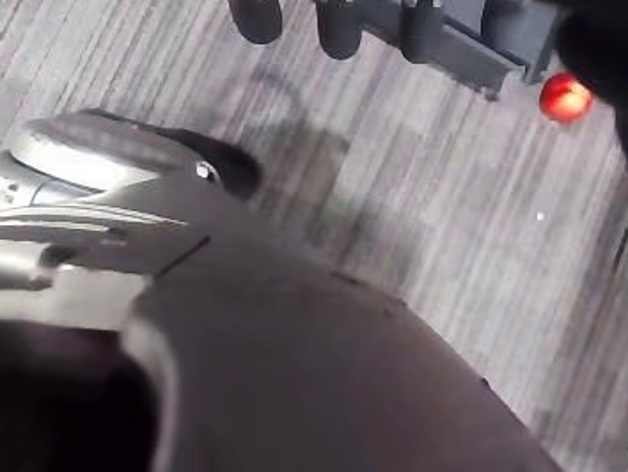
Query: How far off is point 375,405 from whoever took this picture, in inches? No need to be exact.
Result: 4 inches
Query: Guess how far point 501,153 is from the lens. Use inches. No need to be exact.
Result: 24 inches
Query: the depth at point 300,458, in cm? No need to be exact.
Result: 9 centimetres
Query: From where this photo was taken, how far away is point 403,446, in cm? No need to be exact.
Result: 10 centimetres
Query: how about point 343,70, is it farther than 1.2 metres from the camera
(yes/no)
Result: No
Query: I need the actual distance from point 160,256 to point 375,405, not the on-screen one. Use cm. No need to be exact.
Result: 10 centimetres
